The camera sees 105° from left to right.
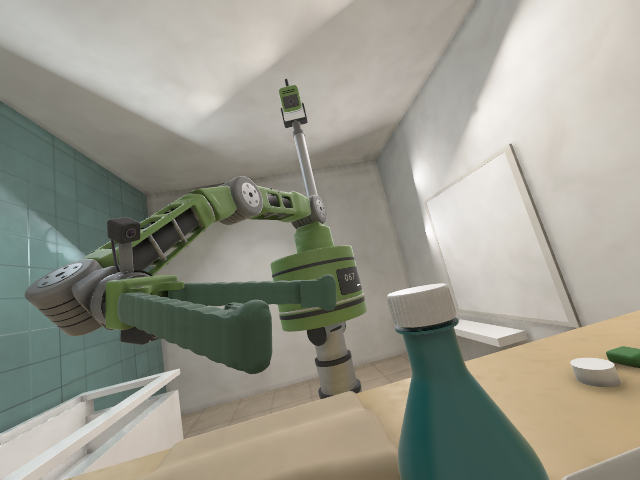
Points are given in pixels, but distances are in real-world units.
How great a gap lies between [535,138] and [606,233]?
2.088 ft

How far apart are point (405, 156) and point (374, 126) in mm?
499

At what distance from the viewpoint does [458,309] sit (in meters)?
2.458

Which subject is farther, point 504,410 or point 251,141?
point 251,141

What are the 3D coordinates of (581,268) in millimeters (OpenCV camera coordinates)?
(1447, 158, 1375)

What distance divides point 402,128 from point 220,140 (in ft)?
6.554

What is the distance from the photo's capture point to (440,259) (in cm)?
262.2

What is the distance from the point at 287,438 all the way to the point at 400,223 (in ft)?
10.791

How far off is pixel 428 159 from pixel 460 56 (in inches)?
33.28

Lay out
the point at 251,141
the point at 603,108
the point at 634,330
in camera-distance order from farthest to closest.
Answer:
1. the point at 251,141
2. the point at 603,108
3. the point at 634,330

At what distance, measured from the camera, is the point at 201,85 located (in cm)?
184.7

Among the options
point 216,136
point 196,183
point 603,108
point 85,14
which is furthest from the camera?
point 196,183

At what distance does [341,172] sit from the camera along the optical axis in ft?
11.859

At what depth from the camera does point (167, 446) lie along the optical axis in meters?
1.602

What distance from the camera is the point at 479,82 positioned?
177.1 cm

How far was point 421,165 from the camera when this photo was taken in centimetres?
263.1

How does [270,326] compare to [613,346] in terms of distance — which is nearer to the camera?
[270,326]

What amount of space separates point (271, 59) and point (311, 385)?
3.138 metres

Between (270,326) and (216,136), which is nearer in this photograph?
(270,326)

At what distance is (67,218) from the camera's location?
1.972 meters

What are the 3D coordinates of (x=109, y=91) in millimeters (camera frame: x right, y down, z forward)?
(-1469, -1036, 1735)

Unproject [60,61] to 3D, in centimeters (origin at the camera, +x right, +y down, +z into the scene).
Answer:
(-154.6, -106.4, 148.2)

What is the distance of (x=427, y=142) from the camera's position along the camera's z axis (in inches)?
96.92
